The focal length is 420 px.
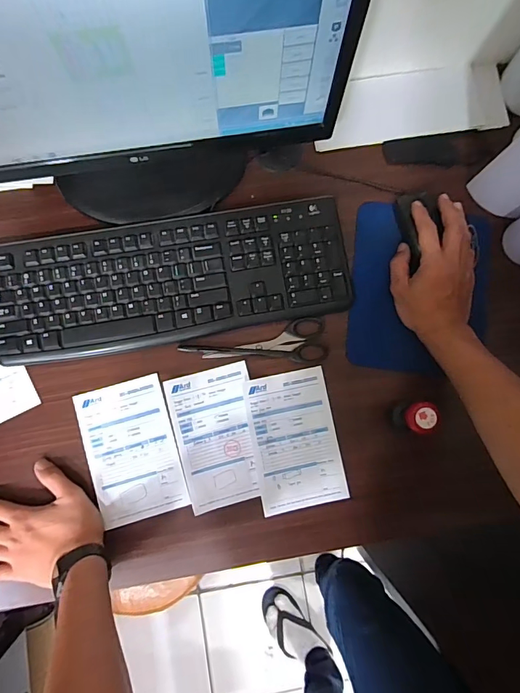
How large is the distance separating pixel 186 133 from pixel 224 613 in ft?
4.156

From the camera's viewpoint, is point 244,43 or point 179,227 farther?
point 179,227

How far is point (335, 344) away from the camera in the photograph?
0.527 meters

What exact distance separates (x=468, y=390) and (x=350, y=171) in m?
0.323

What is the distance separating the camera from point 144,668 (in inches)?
46.27

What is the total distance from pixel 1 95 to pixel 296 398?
41.9 centimetres

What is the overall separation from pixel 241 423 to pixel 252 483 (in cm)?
7.3

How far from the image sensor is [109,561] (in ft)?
1.539

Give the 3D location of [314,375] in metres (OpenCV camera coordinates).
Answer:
(0.068, 0.037, 0.523)

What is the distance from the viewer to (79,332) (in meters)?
0.508

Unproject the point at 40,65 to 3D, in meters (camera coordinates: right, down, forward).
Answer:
(-0.177, -0.226, 0.337)

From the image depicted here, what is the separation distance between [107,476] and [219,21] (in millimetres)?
474

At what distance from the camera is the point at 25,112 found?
378 millimetres

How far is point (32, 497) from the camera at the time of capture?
486mm

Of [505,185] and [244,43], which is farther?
[505,185]

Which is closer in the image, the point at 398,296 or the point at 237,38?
the point at 237,38

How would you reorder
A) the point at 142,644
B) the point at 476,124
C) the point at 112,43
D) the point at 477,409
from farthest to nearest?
1. the point at 142,644
2. the point at 476,124
3. the point at 477,409
4. the point at 112,43

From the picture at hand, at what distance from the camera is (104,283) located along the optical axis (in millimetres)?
511

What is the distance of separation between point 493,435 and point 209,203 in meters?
0.414

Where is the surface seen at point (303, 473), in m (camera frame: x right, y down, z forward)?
(0.054, 0.155, 0.513)

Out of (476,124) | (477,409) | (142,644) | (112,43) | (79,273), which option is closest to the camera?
(112,43)

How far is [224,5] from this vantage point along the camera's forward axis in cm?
31.1

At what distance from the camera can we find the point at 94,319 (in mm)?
508
